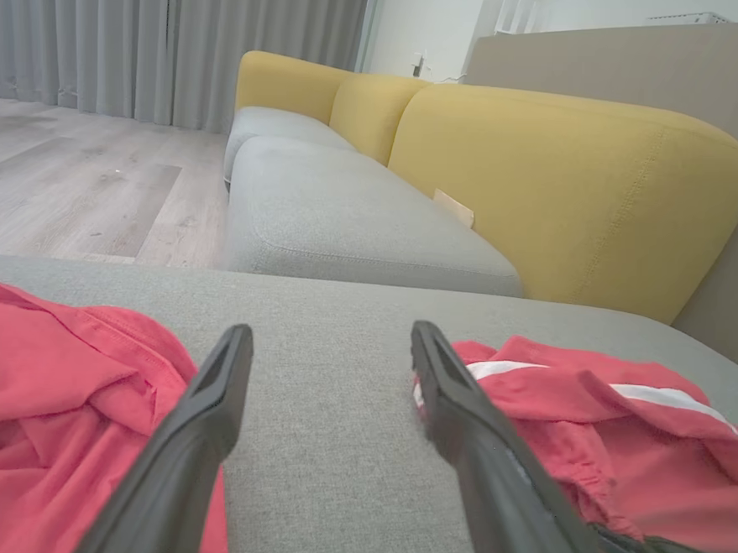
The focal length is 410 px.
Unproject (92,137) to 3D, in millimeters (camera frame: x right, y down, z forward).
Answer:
(-1687, -860, 2381)

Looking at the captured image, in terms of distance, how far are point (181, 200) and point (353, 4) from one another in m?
2.564

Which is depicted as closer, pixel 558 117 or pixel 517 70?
pixel 558 117

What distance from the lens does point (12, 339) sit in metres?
0.205

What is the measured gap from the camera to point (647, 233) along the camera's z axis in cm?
75.3

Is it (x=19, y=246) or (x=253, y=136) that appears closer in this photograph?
(x=19, y=246)

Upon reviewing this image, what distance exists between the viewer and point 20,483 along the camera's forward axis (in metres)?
0.165

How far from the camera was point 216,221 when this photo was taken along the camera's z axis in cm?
159.2

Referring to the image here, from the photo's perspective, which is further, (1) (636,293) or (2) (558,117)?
(2) (558,117)

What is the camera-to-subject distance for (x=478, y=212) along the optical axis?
1.083 metres

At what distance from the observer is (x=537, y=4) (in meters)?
1.791

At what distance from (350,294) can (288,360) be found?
160 millimetres

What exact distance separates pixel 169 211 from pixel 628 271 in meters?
1.491

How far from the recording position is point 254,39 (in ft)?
10.668

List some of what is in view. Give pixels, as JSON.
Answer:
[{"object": "white band", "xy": [668, 398]}]

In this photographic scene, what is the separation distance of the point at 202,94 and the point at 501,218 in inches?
123.71

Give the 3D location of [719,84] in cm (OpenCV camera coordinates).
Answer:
(72.1, -39.6, 89.8)

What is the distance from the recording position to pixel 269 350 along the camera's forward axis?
12.65 inches
